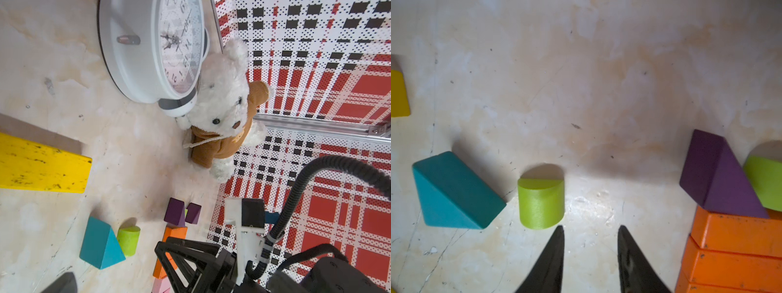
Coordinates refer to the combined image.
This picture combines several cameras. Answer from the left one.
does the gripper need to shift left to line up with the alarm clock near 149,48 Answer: Yes.
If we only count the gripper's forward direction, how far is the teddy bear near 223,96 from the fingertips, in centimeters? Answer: 23.4 centimeters.
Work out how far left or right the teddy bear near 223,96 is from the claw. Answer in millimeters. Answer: Right by 73 millimeters.
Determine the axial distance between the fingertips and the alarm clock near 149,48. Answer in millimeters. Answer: 119 millimeters.
